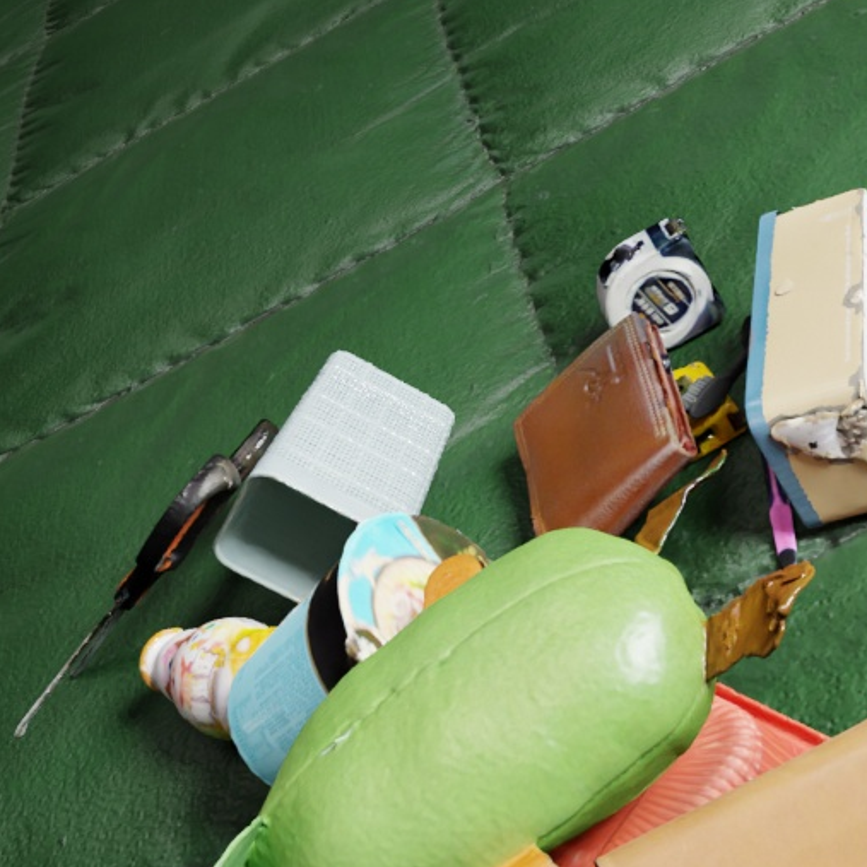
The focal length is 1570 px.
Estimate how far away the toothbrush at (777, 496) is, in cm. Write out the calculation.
Edges: (748, 320), (790, 565)
True size parallel to the image plane ≈ 12.8 cm
Apparent size = √((790 − 748)² + (565 − 320)²) = 249 px
Depth = focal length × true size ÷ apparent size = 1570 × 12.8 ÷ 249 = 80.7 cm
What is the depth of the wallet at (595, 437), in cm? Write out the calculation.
Edges: (670, 373), (529, 515)
True size parallel to the image plane ≈ 10.4 cm
Apparent size = √((670 − 529)² + (515 − 373)²) = 200 px
Depth = focal length × true size ÷ apparent size = 1570 × 10.4 ÷ 200 = 81.6 cm
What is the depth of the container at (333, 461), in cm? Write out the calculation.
Edges: (409, 384), (267, 588)
True size parallel to the image plane ≈ 13.7 cm
Apparent size = √((409 − 267)² + (588 − 384)²) = 249 px
Depth = focal length × true size ÷ apparent size = 1570 × 13.7 ÷ 249 = 86.4 cm
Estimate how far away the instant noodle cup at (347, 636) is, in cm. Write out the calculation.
Edges: (442, 523), (235, 750)
True size parallel to the image plane ≈ 14.3 cm
Apparent size = √((442 − 235)² + (750 − 523)²) = 307 px
Depth = focal length × true size ÷ apparent size = 1570 × 14.3 ÷ 307 = 73.1 cm
